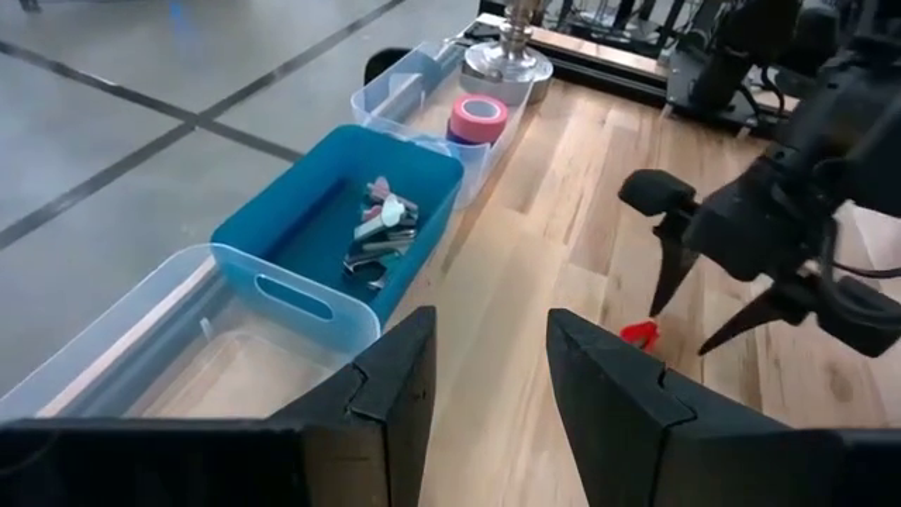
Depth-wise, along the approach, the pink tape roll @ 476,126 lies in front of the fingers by 414 millimetres.
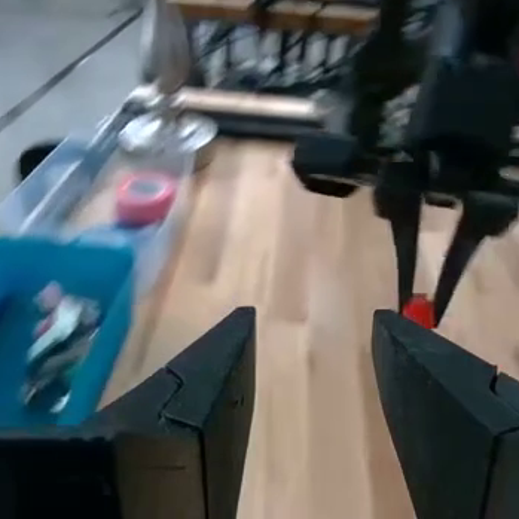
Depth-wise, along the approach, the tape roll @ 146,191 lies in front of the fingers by 402 millimetres.
